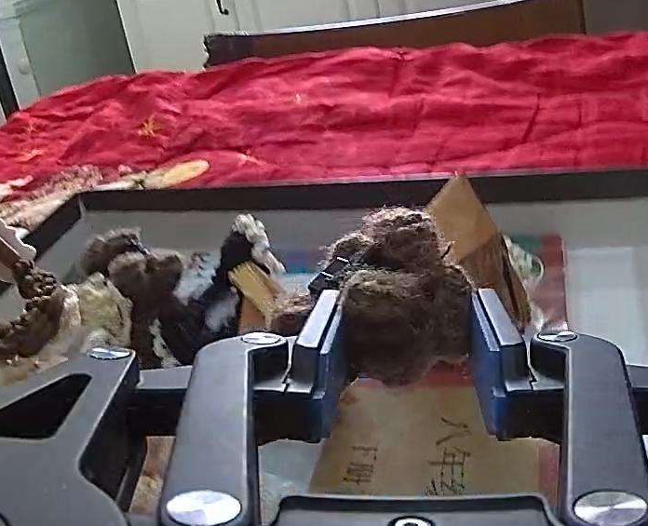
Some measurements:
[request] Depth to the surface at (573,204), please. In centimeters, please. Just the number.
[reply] 29.8
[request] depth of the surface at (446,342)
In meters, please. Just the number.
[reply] 0.135
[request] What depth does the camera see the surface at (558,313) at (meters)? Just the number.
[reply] 0.263
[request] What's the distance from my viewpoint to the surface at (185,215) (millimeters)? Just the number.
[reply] 371
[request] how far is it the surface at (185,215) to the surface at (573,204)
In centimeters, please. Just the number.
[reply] 20.0
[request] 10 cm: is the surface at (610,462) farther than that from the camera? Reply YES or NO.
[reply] NO
